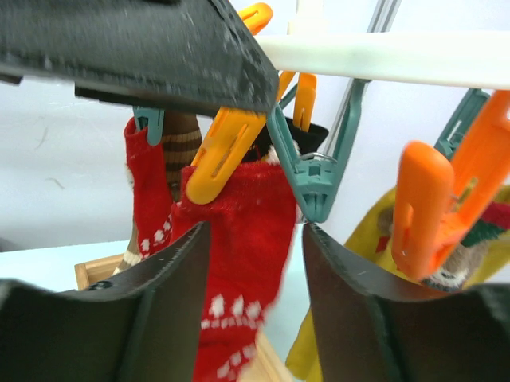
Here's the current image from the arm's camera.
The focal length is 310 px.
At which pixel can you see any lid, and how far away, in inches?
no lid visible
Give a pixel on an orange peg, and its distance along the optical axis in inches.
227,151, 6.3in
